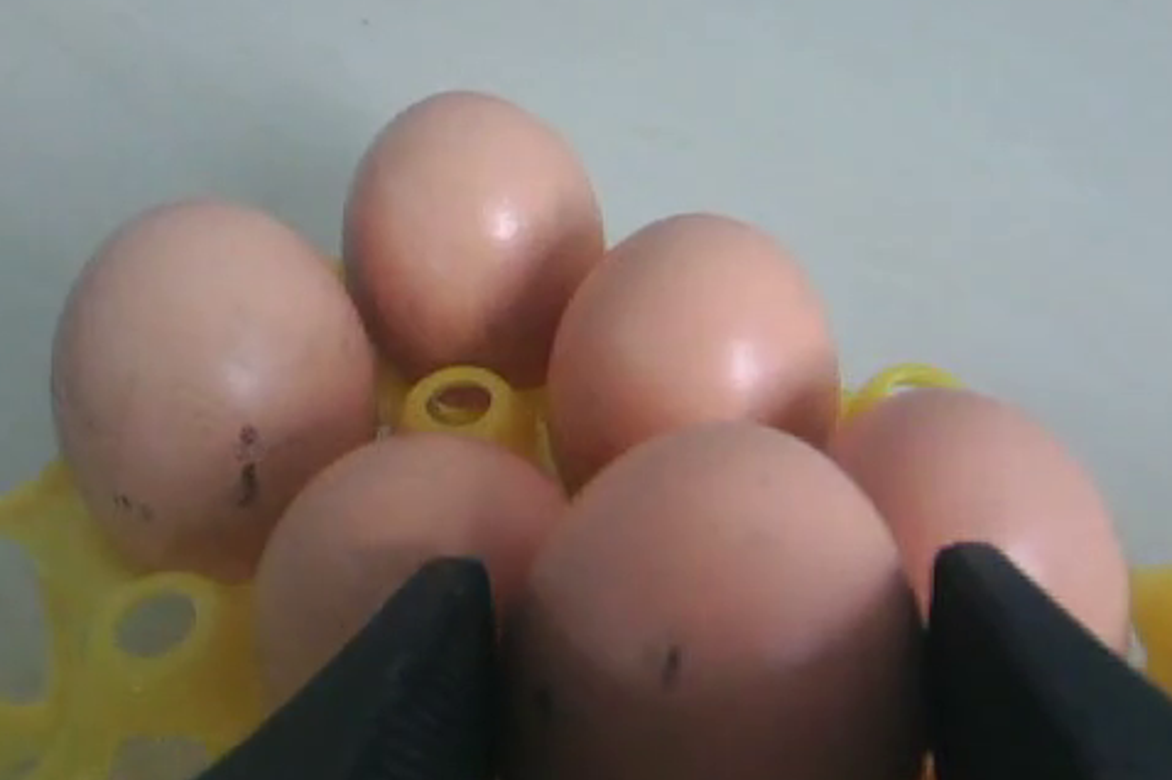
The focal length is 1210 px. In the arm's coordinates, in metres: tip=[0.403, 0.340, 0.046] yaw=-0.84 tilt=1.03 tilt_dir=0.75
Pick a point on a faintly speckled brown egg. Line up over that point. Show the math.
Faintly speckled brown egg: pixel (712, 734)
Spot straight below the gripper: (708, 646)
Offset right in the picture ~ 0.000 m
Offset up in the picture ~ -0.013 m
Picture right, in the arm's axes = (cos(yaw), sin(yaw)) = (cos(-0.84), sin(-0.84)) = (0.667, -0.745)
Picture up, in the arm's axes = (-sin(yaw), cos(yaw)) = (0.745, 0.667)
Move = offset right * picture right + offset up * picture up = 0.000 * (0.667, -0.745) + (-0.013) * (0.745, 0.667) = (-0.010, -0.009) m
New position = tip + move = (0.403, 0.340) + (-0.010, -0.009) = (0.393, 0.331) m
Distance to move = sqrt((-0.010)**2 + (-0.009)**2) = 0.013 m
Lined up before moving (within 0.02 m)? 0.013 < 0.02, so yes
